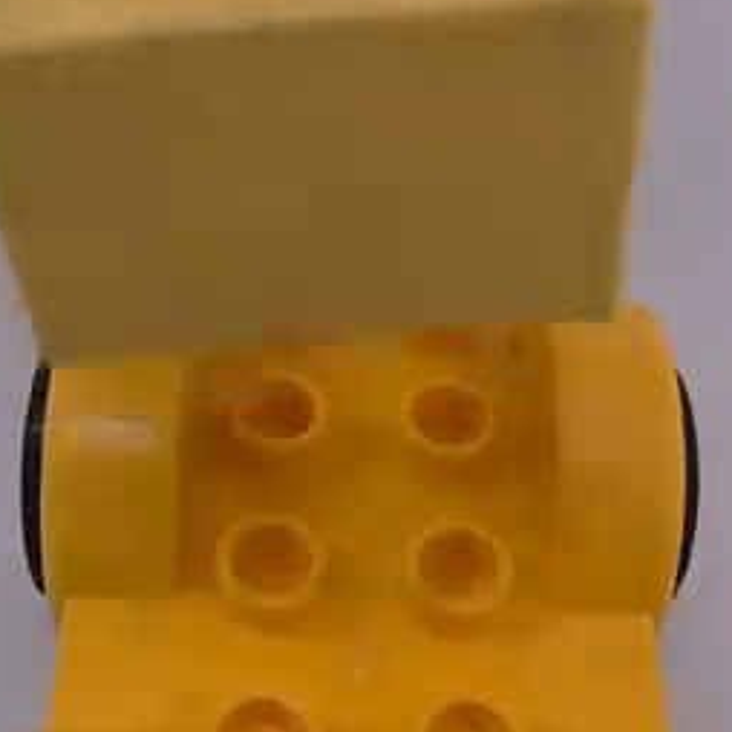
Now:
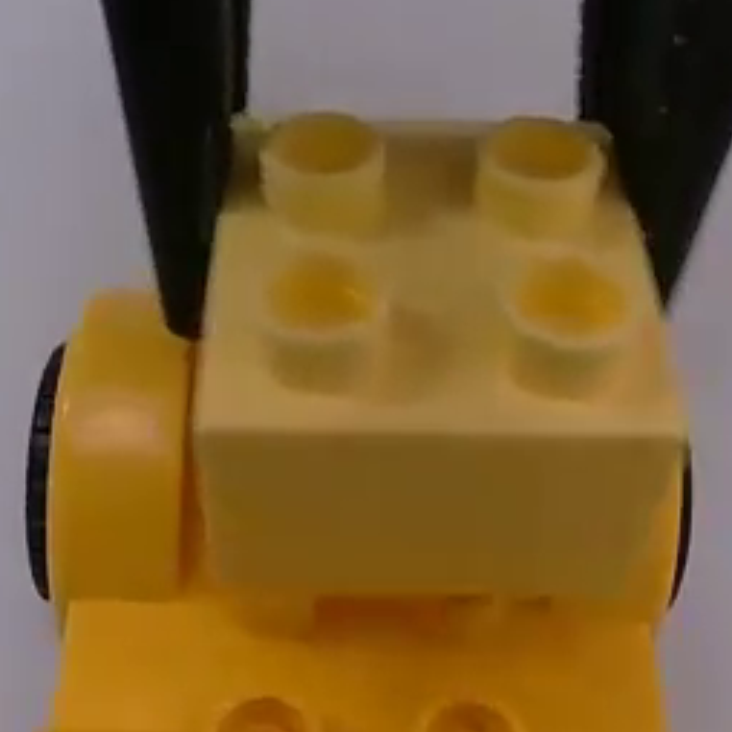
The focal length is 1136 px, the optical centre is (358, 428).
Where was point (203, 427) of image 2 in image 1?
moved
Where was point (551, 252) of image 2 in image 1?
moved
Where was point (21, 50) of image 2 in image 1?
out of view
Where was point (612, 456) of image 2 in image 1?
moved
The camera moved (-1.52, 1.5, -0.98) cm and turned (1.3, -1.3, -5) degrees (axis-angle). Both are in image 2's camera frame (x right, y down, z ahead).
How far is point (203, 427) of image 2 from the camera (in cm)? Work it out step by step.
Same point in image 1: it moved, so can't triangulate
Estimated depth ≈ 7.4 cm
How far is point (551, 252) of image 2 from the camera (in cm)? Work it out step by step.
Same point in image 1: it moved, so can't triangulate
Estimated depth ≈ 8.3 cm
